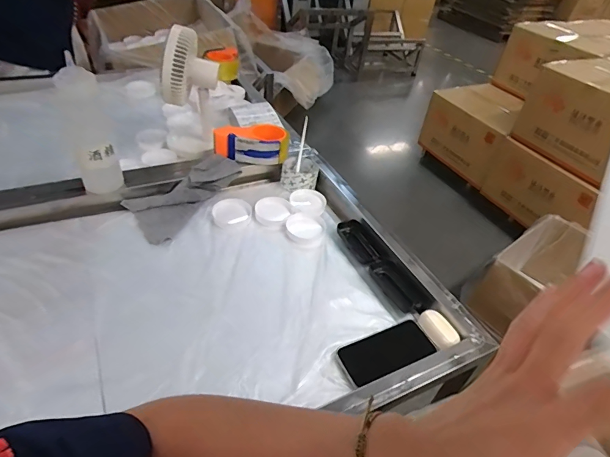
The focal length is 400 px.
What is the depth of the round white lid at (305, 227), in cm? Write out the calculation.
Endpoints: (285, 222), (322, 240)
True size ≈ 8.3 cm
Size in pixels = √((322 - 285)² + (240 - 222)²) = 41 px
Distance from the camera = focal length × true size / size in pixels = 400 × 8.3 / 41 = 81.0 cm
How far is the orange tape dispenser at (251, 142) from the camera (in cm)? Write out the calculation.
Endpoints: (213, 144), (289, 144)
True size ≈ 17.1 cm
Size in pixels = 289 - 213 = 76 px
Distance from the camera = focal length × true size / size in pixels = 400 × 17.1 / 76 = 90.0 cm
